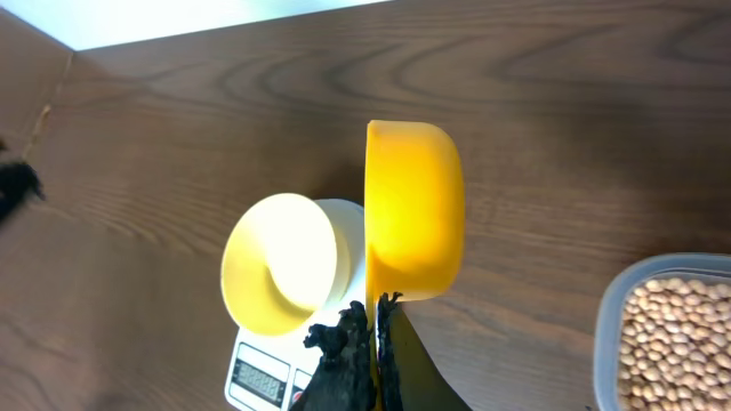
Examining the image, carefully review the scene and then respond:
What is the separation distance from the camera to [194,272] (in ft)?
1.501

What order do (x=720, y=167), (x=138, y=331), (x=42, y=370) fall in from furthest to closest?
(x=42, y=370) > (x=138, y=331) > (x=720, y=167)

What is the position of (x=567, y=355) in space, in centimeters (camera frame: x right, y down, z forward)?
(15.1, 11.2, 27.0)

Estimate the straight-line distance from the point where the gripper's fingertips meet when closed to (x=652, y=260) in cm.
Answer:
19.9

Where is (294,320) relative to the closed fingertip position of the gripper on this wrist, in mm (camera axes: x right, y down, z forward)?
(-58, 66, 225)

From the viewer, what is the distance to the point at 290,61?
0.492 metres

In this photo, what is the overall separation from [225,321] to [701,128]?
0.471 m

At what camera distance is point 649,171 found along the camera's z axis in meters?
0.281

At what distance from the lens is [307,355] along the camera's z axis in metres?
0.335

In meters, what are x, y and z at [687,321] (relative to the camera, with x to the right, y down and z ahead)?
(0.188, 0.068, 0.213)

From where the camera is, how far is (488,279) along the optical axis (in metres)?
0.309

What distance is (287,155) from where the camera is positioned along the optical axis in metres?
0.446

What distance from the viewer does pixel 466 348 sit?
0.300 metres

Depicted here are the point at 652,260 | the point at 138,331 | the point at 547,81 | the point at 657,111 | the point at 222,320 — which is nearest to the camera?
the point at 652,260

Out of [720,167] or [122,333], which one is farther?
[122,333]

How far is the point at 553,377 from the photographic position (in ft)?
0.885

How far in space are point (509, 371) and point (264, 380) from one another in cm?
22.2

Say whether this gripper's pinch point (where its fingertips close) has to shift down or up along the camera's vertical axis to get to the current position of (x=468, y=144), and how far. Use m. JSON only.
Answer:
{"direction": "up", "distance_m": 0.091}

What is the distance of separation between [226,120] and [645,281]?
49.2 cm

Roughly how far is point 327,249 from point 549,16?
0.305 meters

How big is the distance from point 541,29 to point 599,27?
0.156ft

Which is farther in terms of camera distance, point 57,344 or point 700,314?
point 57,344

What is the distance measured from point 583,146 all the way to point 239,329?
38.0 cm

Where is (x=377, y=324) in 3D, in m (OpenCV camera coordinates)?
(0.003, 0.027, 0.083)

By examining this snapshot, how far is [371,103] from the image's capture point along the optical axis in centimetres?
41.4

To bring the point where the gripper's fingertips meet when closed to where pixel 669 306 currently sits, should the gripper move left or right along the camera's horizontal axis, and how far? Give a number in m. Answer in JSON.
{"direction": "right", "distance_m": 0.181}

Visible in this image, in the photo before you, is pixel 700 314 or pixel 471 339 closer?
pixel 700 314
